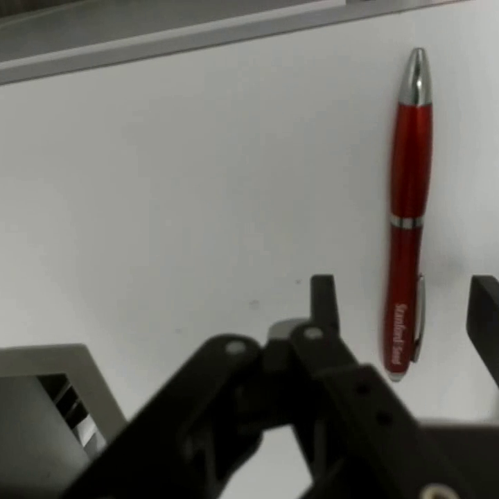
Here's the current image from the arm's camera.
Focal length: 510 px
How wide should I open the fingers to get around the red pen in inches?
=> It measures about 0.4 inches.
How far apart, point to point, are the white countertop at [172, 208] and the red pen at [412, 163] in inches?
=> It comes to 3.5 inches.
